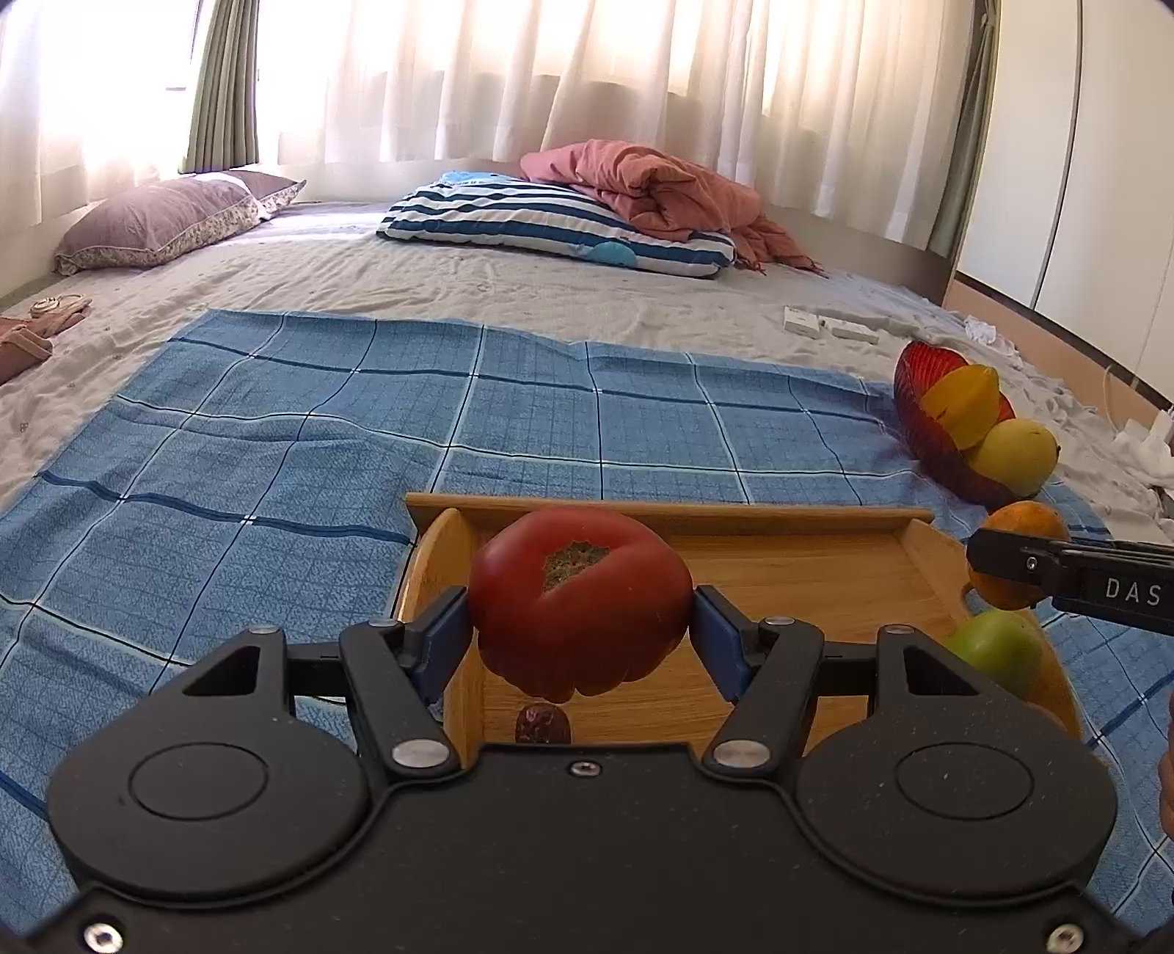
> If this photo were mirrored left-to-right, would the orange at <1029, 518> appear on the left or right of the tomato at <580, 601>?
left
> Suppose the picture is shown in a mirror. Does the tray at <850, 571> then appear on the left?
yes
> To list the tomato at <580, 601> after the green apple when naming things across the image from one edge to the other, which edge, right or left, do you begin at?
right
> Looking at a transparency of this image from its reverse side, is the green apple to the left or right?
left
